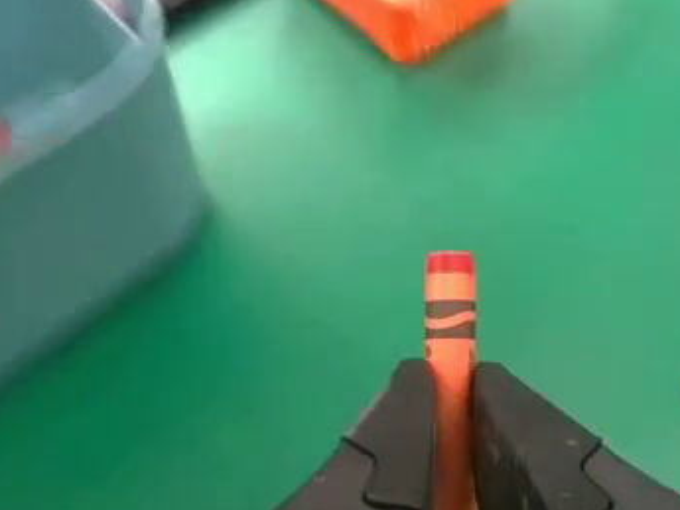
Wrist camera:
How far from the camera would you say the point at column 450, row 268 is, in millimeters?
103 mm

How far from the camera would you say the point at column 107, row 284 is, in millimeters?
303 mm

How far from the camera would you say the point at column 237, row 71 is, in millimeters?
397 mm

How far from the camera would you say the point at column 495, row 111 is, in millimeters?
356 mm

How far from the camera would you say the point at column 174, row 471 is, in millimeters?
276 mm

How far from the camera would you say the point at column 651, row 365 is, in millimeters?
270 mm

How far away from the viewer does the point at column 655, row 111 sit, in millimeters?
342 mm

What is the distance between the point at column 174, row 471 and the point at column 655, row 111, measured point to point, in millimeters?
307 mm

